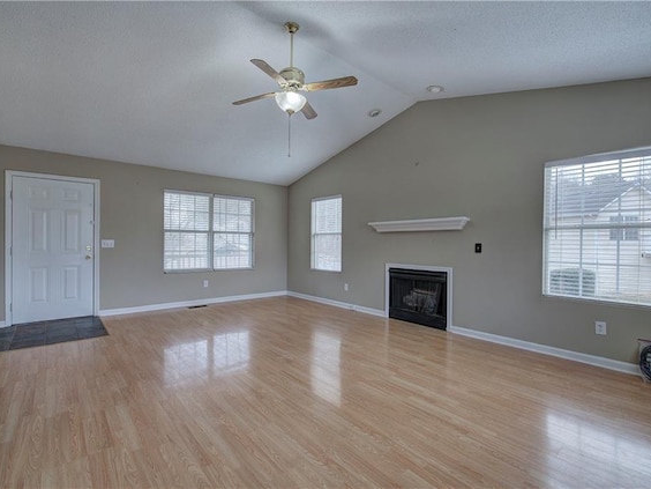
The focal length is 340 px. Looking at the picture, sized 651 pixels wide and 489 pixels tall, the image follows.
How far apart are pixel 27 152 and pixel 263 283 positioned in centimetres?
436

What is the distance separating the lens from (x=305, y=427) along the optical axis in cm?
220

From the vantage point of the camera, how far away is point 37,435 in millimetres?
1973

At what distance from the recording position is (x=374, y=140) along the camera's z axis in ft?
18.2

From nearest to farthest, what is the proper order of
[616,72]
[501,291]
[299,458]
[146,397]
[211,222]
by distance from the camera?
[299,458] < [146,397] < [616,72] < [501,291] < [211,222]

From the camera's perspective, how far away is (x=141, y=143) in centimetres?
474

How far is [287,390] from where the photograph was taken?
2.72 metres

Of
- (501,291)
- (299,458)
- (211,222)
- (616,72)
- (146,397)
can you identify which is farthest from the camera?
(211,222)

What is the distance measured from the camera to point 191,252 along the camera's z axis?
5.99 m

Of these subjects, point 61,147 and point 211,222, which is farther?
point 211,222

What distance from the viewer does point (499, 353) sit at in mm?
3806

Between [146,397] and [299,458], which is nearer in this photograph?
[299,458]

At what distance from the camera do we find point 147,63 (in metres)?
3.23

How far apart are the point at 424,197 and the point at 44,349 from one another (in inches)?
199

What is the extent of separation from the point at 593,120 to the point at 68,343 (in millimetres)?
6150

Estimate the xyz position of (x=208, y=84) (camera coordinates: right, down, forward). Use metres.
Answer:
(-1.33, -1.80, 3.72)

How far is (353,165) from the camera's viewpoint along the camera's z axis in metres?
5.92

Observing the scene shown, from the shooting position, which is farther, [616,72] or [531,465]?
[616,72]

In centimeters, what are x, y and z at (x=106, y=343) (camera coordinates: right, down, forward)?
(-254, 115, 375)

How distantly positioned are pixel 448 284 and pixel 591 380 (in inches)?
72.0

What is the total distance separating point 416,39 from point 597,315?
126 inches

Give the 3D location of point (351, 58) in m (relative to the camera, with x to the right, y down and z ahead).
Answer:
(0.27, -1.97, 3.57)

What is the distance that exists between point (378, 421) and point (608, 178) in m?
3.28
